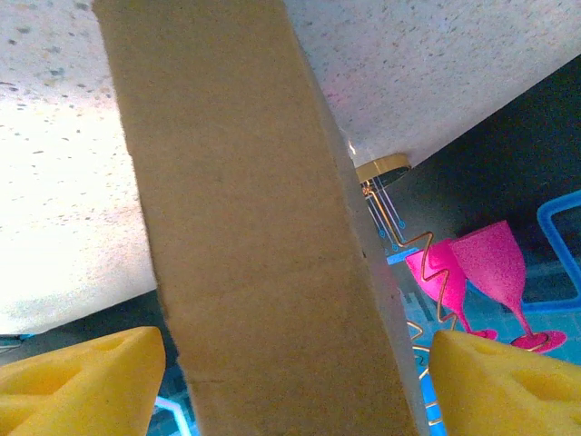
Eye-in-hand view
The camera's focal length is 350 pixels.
**Question:** Need depth of the spot at [562, 327] from the camera. Give it in m. Number only.
**Answer:** 0.507

**Question:** how far away is the spot at [68, 259] from the camera in this shot
Give it in m. Number only.
**Answer:** 0.323

**Question:** Estimate depth: the spot at [297, 282]. Give it in m. Number only.
**Answer:** 0.079

